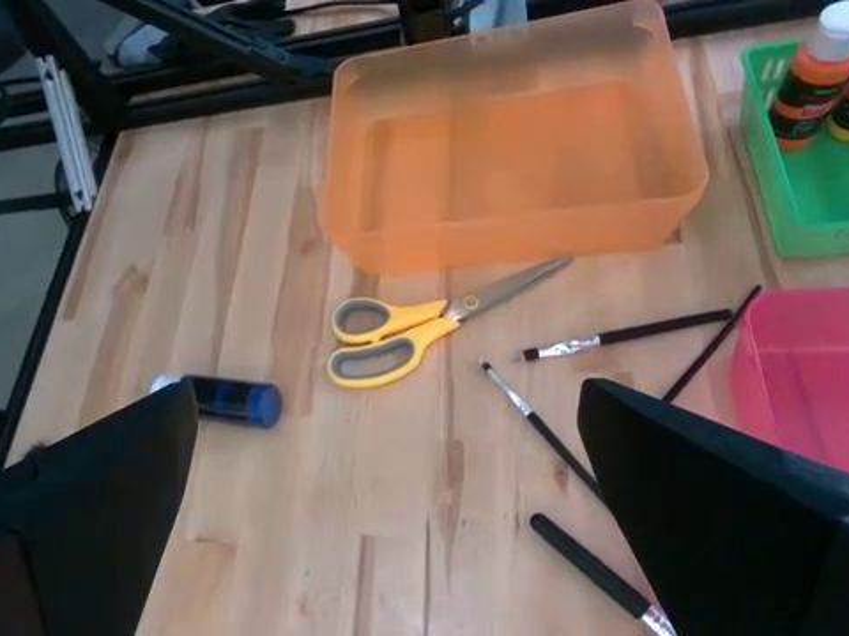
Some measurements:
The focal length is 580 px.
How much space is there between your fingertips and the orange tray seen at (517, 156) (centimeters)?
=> Roughly 42.0 centimetres
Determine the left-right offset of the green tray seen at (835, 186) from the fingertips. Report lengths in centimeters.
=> Right by 32.2 centimetres
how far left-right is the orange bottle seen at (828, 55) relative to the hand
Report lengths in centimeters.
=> Right by 27.8 centimetres
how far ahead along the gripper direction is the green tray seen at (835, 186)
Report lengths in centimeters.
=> Roughly 30.0 centimetres
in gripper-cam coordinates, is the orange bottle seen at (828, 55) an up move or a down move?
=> Up
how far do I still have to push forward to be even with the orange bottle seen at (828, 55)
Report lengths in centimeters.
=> Roughly 28.0 centimetres
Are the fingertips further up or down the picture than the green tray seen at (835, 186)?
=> Down
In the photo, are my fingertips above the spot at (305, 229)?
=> No
